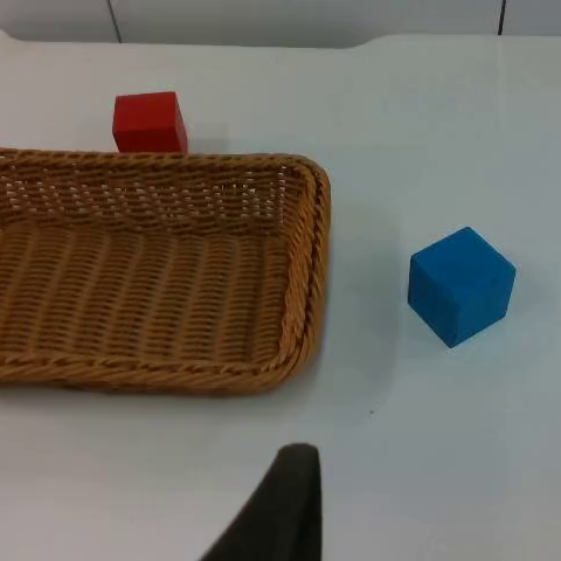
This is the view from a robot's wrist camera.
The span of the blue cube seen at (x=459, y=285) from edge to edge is 6.9 cm.
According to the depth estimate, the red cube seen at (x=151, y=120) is 57.0 cm from the camera.
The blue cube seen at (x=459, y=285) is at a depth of 45.3 cm.
